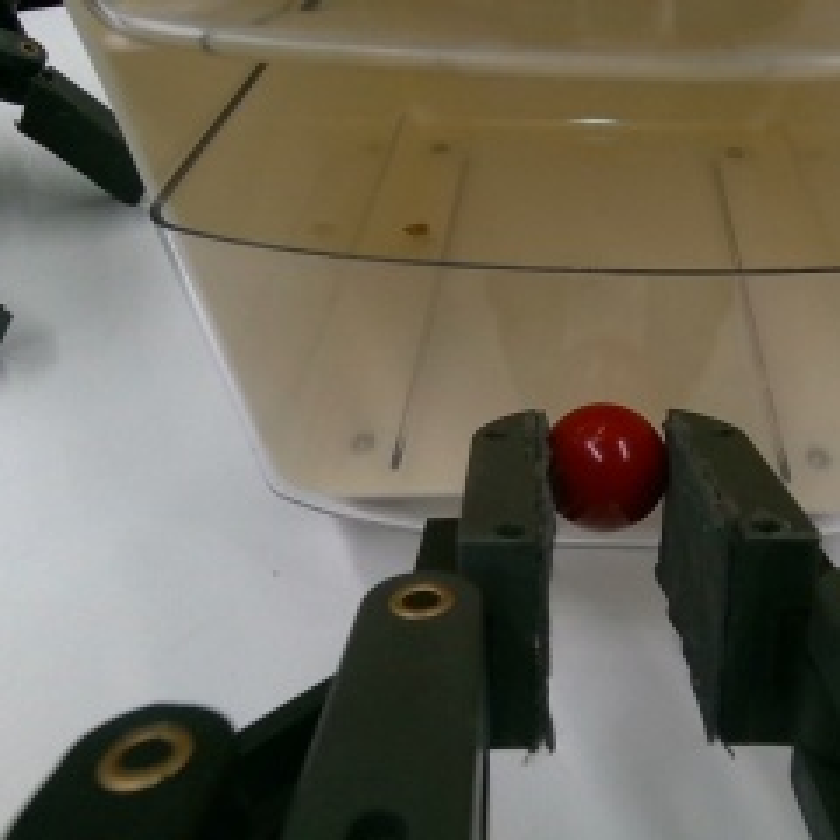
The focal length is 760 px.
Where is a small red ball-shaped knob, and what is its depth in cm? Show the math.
Location: (603, 467)
Edges: (609, 404), (609, 530)
Apparent span = 530 - 404 = 126 px
Actual span ≈ 1.6 cm
Depth = focal length * actual span / apparent span = 760 * 1.6 / 126 = 9.7 cm
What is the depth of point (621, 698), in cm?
14.1
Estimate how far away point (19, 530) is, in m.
0.166
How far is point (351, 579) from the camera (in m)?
0.158
